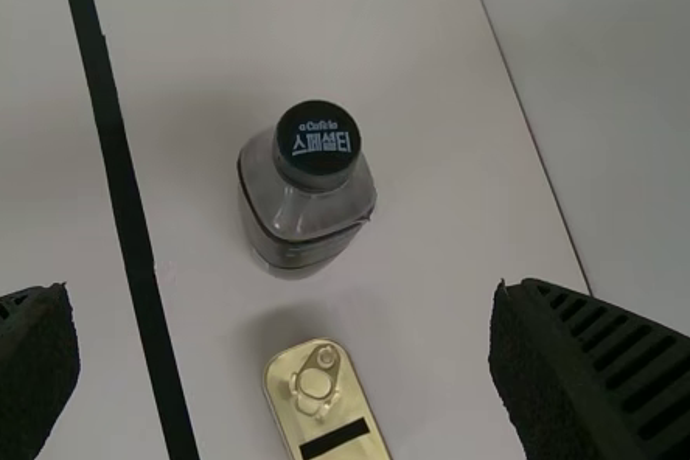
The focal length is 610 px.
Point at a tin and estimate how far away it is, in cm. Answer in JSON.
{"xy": [330, 425], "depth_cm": 36.2}
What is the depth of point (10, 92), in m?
0.431
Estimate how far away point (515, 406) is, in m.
0.104
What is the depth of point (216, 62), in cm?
45.8
